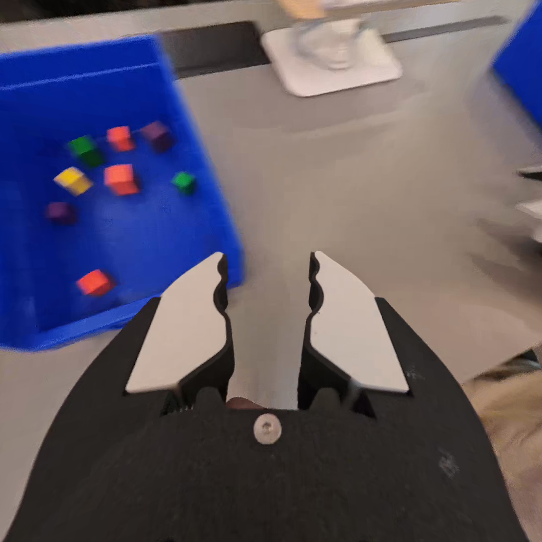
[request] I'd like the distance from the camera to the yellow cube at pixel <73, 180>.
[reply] 28.5 cm
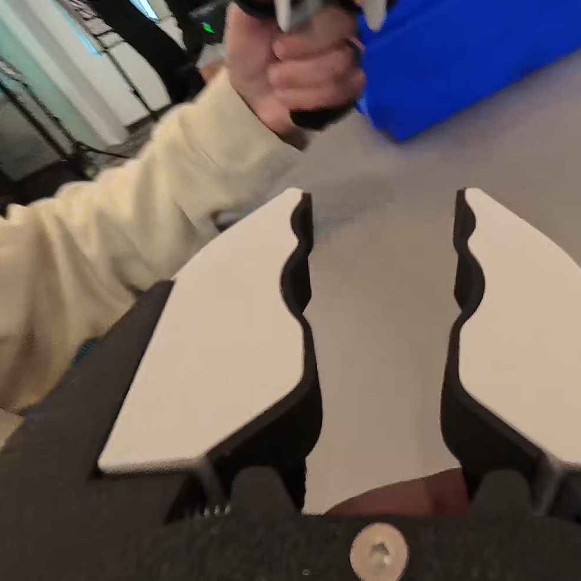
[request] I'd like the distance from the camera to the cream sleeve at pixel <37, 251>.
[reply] 46.2 cm
